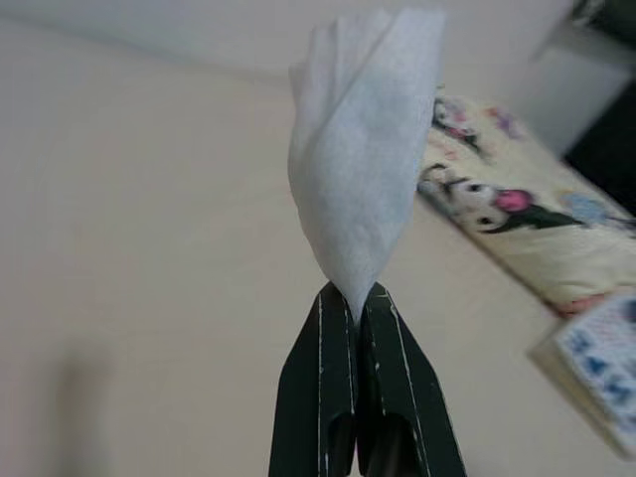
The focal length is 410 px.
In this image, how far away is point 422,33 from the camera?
0.086 meters

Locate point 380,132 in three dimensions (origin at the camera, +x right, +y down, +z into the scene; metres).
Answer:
(0.012, -0.022, 0.084)

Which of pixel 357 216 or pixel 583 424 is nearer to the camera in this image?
pixel 357 216

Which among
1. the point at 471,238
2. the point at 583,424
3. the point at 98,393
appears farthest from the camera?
the point at 471,238

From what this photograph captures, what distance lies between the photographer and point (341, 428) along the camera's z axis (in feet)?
0.213

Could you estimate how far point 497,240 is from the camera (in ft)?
2.245

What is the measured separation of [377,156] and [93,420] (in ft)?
0.993

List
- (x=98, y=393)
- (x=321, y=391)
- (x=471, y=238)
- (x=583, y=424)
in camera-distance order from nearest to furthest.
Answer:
(x=321, y=391)
(x=98, y=393)
(x=583, y=424)
(x=471, y=238)

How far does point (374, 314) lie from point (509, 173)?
93.7cm

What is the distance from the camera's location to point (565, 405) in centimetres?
47.6

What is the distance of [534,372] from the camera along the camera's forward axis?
500 millimetres

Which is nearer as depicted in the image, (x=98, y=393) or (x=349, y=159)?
(x=349, y=159)

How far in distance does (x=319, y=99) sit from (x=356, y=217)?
26 mm

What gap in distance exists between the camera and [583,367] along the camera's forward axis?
493mm

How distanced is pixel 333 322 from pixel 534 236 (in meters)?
0.670

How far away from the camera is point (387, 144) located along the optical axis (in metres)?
0.084

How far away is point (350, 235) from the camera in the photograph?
0.084 m

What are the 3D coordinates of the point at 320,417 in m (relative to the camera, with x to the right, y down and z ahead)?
(0.000, 0.029, 0.064)

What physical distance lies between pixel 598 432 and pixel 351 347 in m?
0.536

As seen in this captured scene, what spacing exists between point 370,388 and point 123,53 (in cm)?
89.0

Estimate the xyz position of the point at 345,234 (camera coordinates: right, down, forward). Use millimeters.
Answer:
(5, -1, 84)

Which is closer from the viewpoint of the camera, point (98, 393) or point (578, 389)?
point (98, 393)

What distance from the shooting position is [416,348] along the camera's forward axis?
0.076m
